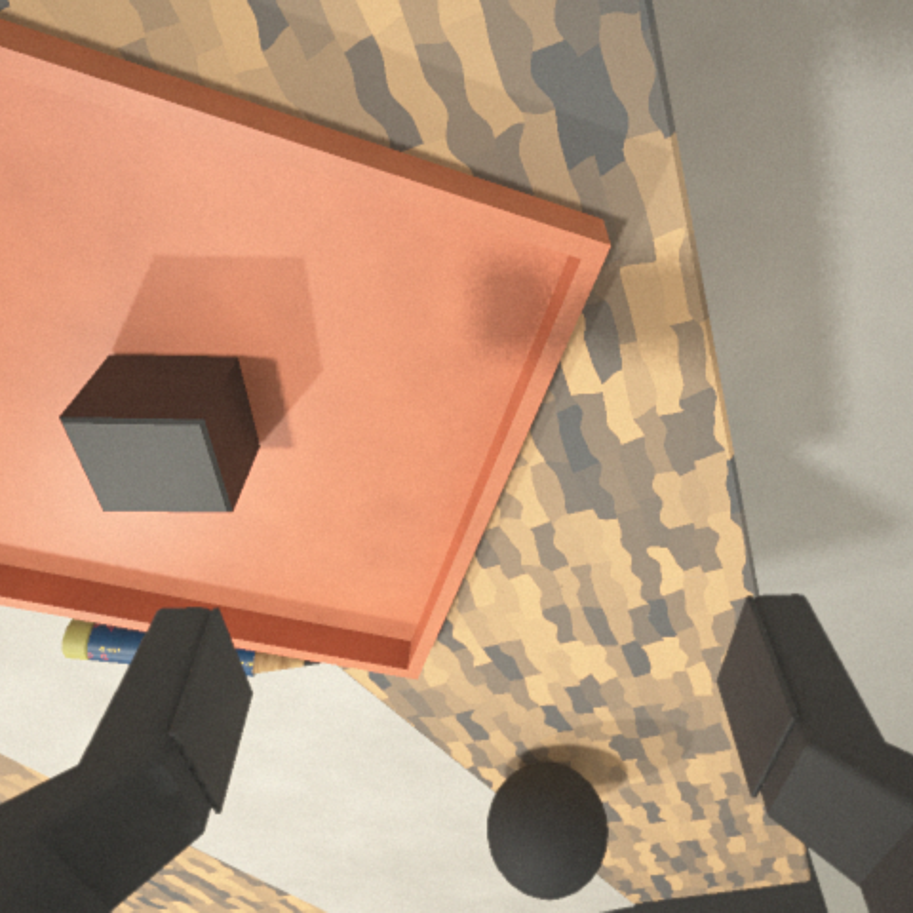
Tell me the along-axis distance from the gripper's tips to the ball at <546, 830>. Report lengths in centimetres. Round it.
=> ~8 cm
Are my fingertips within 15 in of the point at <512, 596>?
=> Yes
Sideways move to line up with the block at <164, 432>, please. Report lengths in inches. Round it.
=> Left: 4 in
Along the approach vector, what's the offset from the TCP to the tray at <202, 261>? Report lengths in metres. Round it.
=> ~0.13 m
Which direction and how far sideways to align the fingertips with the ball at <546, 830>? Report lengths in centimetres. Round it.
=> Right: 3 cm
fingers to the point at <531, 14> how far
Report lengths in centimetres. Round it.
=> ~15 cm
